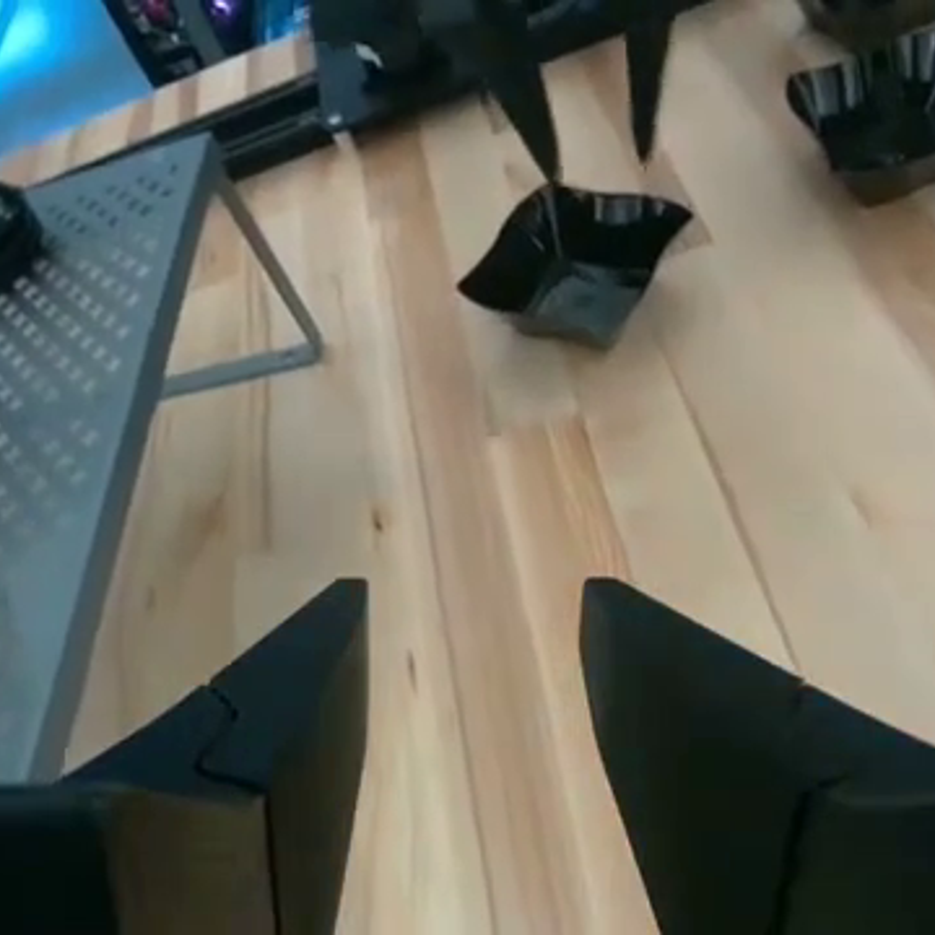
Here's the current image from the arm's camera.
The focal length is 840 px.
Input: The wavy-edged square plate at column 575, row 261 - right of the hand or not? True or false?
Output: True.
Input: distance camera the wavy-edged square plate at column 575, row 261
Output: 425 millimetres.
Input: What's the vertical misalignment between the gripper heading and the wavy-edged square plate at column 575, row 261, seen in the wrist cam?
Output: A correction of 13 millimetres up.
